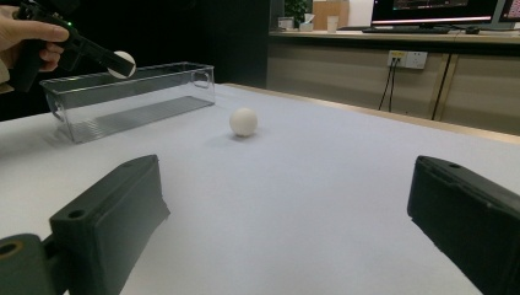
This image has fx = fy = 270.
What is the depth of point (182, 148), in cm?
34.9
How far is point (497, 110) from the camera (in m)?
1.17
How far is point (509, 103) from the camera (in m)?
1.14
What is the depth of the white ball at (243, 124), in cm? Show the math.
True size ~ 3.7 cm
Edge pixels: (243, 108), (243, 135)
Size in the image = 135 - 108 = 27 px
Distance = focal length * true size / size in the image = 270 * 3.7 / 27 = 37.0 cm
